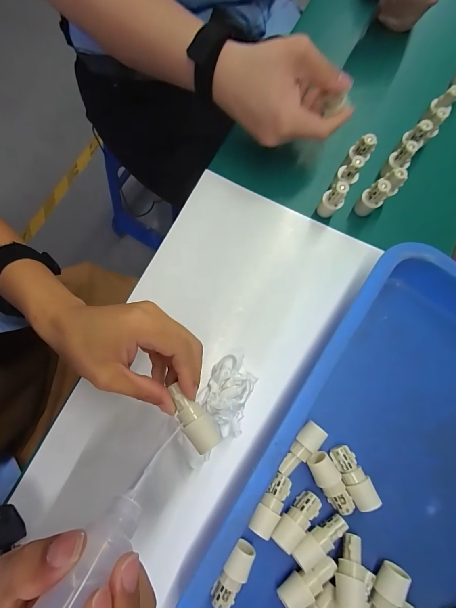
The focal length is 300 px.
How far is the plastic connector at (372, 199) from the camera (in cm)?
34.1
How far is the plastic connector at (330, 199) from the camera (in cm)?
33.5
